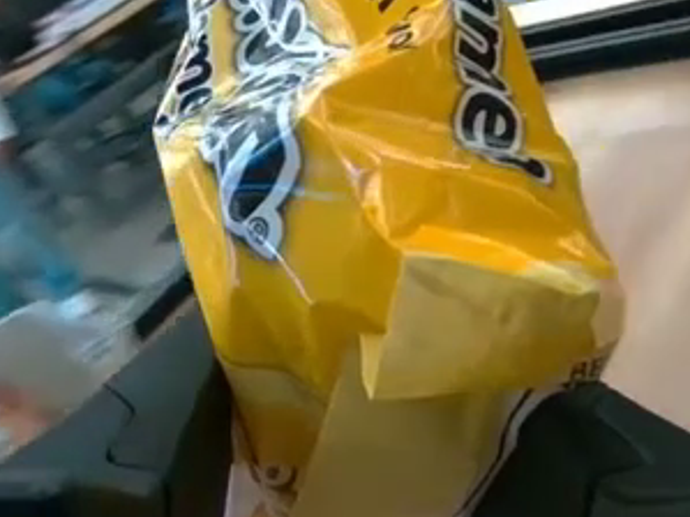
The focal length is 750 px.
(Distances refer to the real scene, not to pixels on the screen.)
Q: Kindly provide the distance between the spot at column 647, row 158 and the spot at column 296, row 465.
A: About 0.40m.
Q: Tell me how far into the scene the spot at column 363, row 287 sits, measured from the camera.
A: Somewhere near 0.07m.
Q: From the spot at column 626, row 72, how far is the spot at column 476, row 178?
A: roughly 0.52m
